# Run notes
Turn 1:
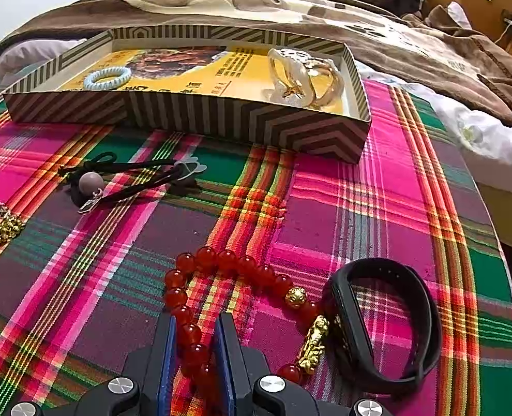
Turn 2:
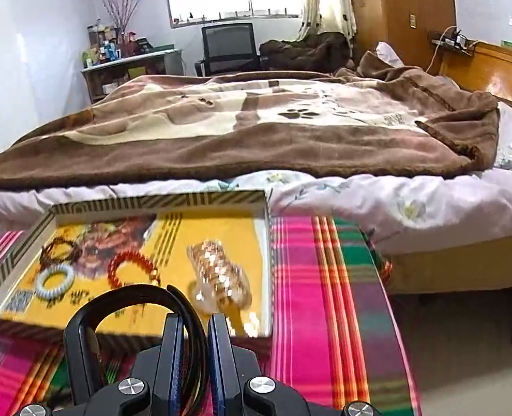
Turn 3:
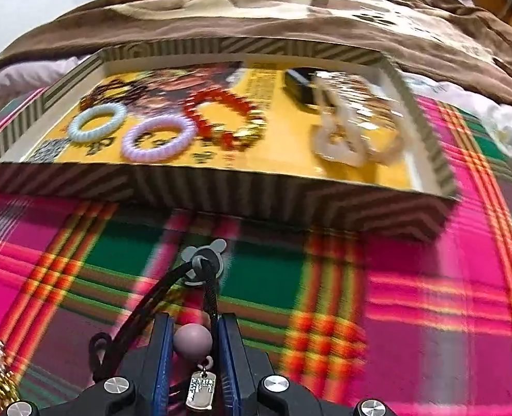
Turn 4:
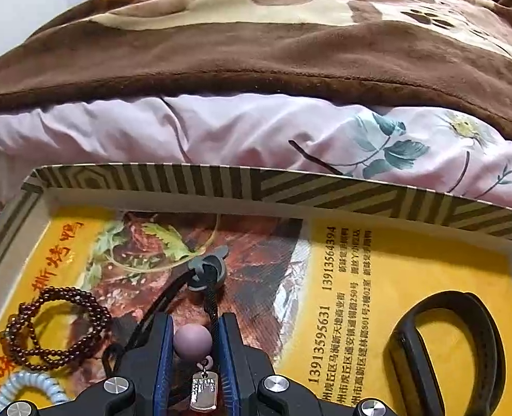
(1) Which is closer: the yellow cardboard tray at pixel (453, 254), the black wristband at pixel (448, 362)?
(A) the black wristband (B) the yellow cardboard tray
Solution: A
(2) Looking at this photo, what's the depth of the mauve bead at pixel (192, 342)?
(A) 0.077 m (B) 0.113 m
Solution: B
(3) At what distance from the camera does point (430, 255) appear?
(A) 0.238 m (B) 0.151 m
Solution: B
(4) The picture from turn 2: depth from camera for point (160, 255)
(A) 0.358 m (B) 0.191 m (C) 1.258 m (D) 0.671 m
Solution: A
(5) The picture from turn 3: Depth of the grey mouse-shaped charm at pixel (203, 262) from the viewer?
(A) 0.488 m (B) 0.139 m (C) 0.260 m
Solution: B
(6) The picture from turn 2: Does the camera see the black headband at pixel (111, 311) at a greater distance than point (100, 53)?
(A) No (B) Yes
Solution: A
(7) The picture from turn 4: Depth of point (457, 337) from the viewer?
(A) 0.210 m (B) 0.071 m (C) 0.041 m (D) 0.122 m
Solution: D
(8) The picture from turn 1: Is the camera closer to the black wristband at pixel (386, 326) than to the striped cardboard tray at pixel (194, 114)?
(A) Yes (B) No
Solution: A
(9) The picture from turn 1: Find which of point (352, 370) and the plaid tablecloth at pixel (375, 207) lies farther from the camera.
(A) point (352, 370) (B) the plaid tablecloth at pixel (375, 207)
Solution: B
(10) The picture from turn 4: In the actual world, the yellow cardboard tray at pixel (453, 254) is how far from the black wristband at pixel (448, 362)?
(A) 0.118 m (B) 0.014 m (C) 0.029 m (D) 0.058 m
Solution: D
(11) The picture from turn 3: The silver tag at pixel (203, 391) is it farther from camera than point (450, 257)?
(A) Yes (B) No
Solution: B
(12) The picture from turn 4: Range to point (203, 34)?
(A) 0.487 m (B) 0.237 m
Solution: A
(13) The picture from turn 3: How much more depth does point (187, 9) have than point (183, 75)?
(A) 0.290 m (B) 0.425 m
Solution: B
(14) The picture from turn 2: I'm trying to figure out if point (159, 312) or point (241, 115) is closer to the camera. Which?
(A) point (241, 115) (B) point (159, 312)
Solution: B
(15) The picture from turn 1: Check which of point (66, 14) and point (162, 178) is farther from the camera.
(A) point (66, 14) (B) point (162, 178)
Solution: A
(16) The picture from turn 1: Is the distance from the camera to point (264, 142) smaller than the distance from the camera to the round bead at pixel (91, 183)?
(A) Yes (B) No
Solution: B
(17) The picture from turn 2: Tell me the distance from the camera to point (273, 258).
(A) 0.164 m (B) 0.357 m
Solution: B
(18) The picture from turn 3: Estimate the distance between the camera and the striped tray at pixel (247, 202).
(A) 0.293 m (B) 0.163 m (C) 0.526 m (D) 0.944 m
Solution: B
